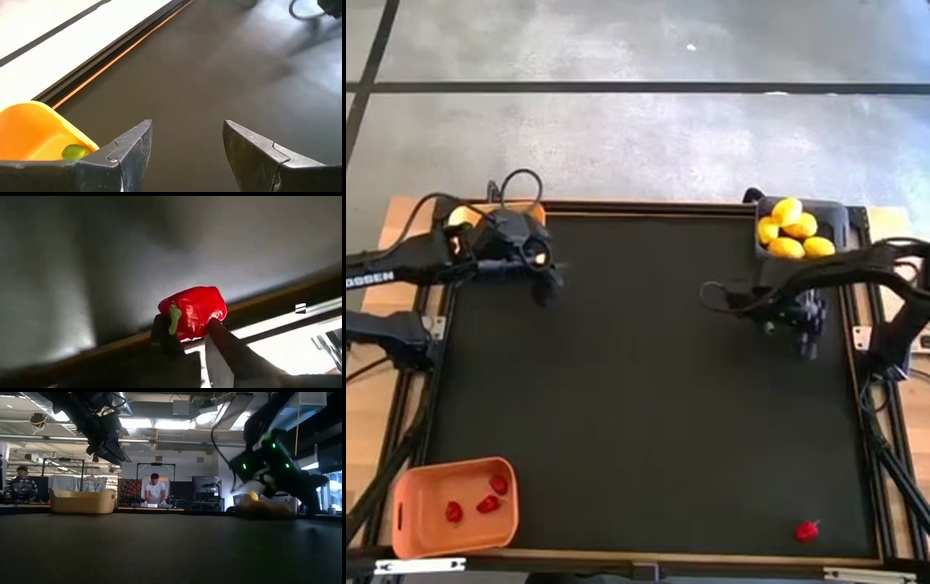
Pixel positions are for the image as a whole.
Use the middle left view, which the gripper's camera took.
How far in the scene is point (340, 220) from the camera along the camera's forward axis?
0.363 ft

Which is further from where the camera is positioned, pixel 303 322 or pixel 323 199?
pixel 303 322

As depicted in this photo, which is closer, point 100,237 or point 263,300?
point 100,237

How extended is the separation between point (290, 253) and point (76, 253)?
0.118 m

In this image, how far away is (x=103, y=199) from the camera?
0.249 ft

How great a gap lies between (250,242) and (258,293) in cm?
5.8

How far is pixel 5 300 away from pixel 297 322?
0.698 feet

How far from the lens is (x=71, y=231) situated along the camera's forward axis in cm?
8.3

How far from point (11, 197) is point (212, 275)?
0.314 ft

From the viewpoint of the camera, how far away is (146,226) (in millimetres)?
88

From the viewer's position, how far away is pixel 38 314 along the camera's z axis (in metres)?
0.119

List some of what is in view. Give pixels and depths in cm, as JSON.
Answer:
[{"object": "red pepper", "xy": [192, 312], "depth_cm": 9.1}]

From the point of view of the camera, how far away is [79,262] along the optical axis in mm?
96

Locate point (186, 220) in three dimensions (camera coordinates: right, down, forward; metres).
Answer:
(0.007, -0.031, 0.090)

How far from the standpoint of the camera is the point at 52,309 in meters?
0.118

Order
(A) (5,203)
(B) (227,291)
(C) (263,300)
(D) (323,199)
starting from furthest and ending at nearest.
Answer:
(C) (263,300) → (B) (227,291) → (D) (323,199) → (A) (5,203)

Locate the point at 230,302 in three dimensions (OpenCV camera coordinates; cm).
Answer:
(4.5, 0.8, 15.7)

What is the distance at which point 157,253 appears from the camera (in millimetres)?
102
